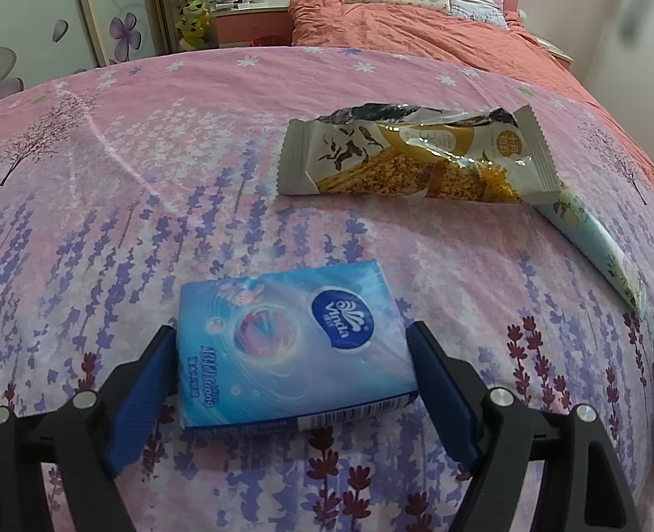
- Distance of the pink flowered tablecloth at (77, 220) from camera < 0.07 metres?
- no
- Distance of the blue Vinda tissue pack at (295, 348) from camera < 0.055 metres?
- no
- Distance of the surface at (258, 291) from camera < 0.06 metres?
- no
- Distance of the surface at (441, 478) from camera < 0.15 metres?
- yes
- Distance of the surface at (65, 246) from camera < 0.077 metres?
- no
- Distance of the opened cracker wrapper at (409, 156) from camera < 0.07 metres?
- no
